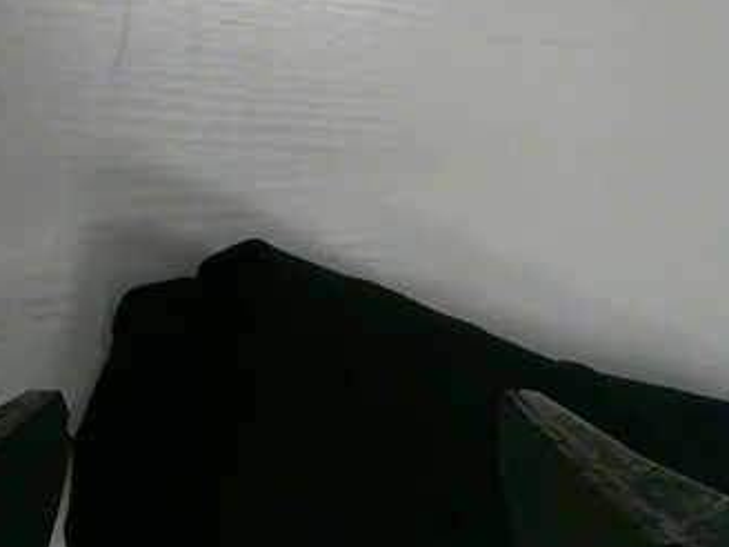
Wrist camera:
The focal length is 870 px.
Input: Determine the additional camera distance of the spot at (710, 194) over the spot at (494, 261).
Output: The spot at (710, 194) is farther by 5.0 centimetres.
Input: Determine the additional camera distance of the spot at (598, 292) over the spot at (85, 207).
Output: The spot at (598, 292) is farther by 10.6 centimetres.
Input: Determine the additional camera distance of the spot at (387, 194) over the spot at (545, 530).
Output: The spot at (387, 194) is farther by 12.8 centimetres.
